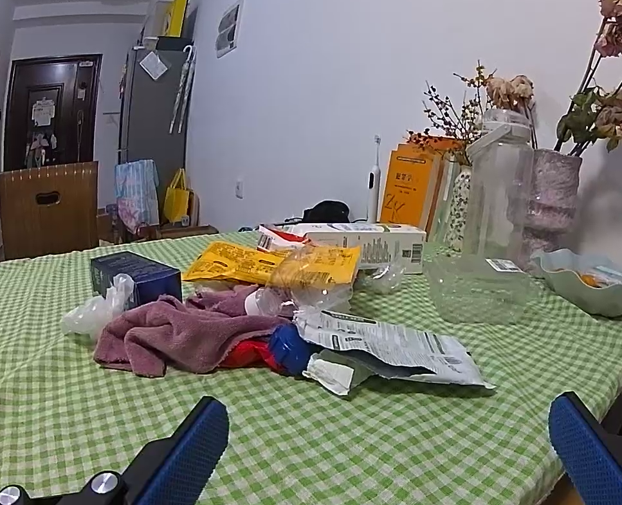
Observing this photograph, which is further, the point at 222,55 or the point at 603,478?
the point at 222,55

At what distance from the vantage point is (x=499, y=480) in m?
0.194

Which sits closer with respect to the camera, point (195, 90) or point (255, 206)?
point (255, 206)

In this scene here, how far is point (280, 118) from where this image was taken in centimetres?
170.5

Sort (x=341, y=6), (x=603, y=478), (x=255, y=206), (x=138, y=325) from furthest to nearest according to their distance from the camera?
(x=255, y=206), (x=341, y=6), (x=138, y=325), (x=603, y=478)

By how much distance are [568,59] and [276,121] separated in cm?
129.8

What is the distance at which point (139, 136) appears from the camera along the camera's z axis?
9.199 ft

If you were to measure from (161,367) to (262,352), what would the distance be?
0.307ft

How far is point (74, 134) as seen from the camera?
12.611 feet

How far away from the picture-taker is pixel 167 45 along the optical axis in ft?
9.127

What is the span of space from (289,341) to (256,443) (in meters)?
0.101

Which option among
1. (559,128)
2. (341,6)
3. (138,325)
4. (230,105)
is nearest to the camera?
(138,325)

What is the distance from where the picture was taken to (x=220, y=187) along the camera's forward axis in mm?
2376

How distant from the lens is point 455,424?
0.257 meters

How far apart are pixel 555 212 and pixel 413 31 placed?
737 mm

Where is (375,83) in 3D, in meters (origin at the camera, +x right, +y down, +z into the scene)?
(0.187, -0.543, 1.171)

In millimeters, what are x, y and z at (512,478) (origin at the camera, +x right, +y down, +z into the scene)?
(121, 142, 193)

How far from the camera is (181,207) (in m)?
2.833

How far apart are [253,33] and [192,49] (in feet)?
4.029

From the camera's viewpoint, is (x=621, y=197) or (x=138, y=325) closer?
(x=138, y=325)

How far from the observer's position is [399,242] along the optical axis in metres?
0.605

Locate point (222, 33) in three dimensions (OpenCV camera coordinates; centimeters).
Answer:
(-65.1, -145.2, 230.8)

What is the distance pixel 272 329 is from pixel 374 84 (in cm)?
105.0
